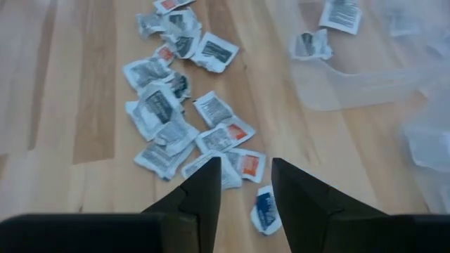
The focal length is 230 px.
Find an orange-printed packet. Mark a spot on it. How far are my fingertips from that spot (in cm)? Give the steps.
Where the fingertips would meet: at (247, 166), depth ≈ 10.9 cm
Orange-printed packet: at (247, 160), depth ≈ 24.0 cm
Ahead = object depth - fingertip depth = 24.0 - 10.9 = 13.1 cm
Right of the fingertips ≈ 1.3 cm
Down from the fingertips ≈ 1.7 cm
Distance = sqrt(ahead^2 + right^2 + down^2) = sqrt(13.1^2 + 1.3^2 + 1.7^2) = 13.3 cm
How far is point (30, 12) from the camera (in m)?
0.340
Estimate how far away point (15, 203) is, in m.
0.232
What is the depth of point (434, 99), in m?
0.263
